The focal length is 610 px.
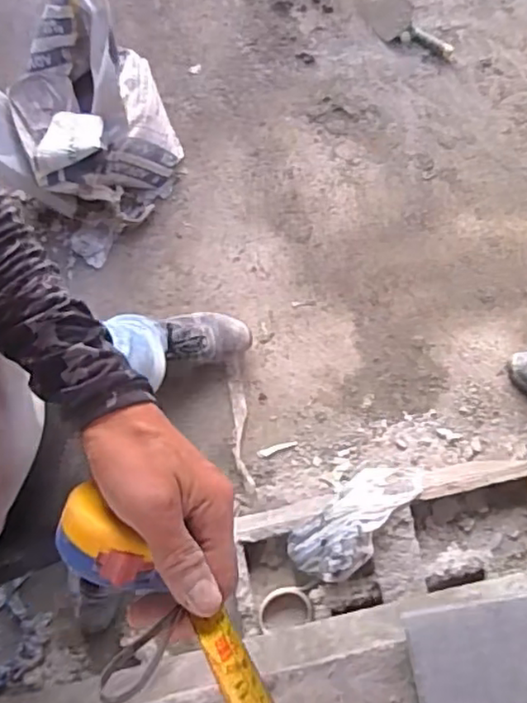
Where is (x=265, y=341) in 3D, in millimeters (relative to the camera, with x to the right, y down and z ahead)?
(6, -26, 1516)

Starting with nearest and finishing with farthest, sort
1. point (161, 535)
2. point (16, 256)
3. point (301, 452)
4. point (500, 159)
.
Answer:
1. point (161, 535)
2. point (16, 256)
3. point (301, 452)
4. point (500, 159)

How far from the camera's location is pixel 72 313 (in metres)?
0.374

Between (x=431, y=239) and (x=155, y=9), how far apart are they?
1.041 metres

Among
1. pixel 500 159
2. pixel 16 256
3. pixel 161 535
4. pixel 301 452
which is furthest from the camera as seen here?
pixel 500 159

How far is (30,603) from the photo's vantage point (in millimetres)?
1417

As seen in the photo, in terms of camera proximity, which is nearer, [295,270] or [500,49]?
[295,270]

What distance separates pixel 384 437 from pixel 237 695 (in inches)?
46.99

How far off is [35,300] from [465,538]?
937 millimetres

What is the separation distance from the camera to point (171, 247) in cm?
157.7

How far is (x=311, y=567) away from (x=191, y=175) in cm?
105.9

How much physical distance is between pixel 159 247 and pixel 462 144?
87.6 cm

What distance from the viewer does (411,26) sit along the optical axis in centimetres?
171.9

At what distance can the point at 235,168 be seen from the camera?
64.18 inches

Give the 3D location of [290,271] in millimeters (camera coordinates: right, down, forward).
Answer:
(69, -206, 1567)

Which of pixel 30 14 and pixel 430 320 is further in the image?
pixel 30 14

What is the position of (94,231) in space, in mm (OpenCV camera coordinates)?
(-431, -307, 1567)

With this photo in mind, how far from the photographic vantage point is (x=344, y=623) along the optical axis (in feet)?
2.357

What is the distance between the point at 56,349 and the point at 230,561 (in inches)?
6.30

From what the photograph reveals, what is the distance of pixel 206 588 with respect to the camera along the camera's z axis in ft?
1.110

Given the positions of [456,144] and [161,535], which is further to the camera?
[456,144]

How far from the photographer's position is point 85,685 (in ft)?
2.362

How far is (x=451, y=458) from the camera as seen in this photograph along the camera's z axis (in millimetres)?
1448
